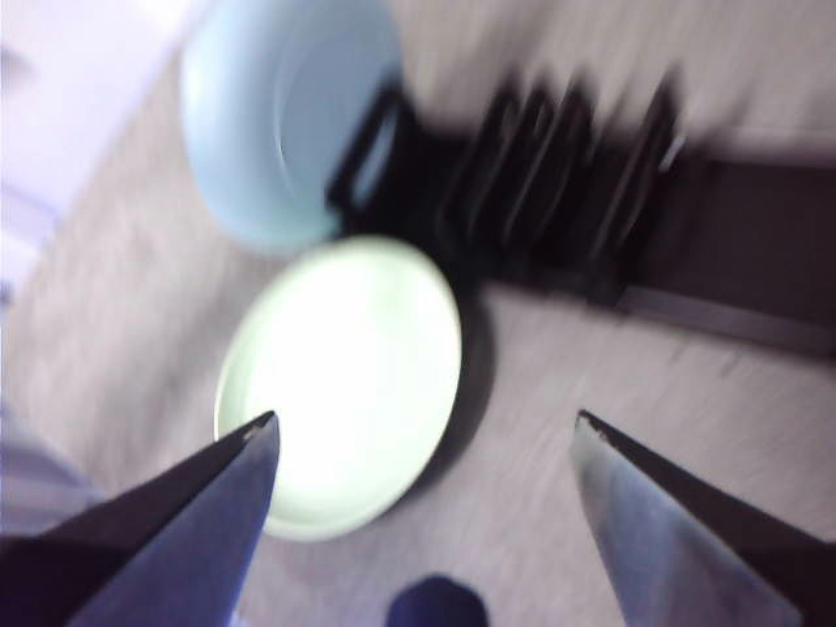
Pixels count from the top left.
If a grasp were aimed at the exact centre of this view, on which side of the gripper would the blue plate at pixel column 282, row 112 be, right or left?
left
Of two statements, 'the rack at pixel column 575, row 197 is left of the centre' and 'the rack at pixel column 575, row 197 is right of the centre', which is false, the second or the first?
the first
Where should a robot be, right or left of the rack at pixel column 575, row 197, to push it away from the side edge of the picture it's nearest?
right
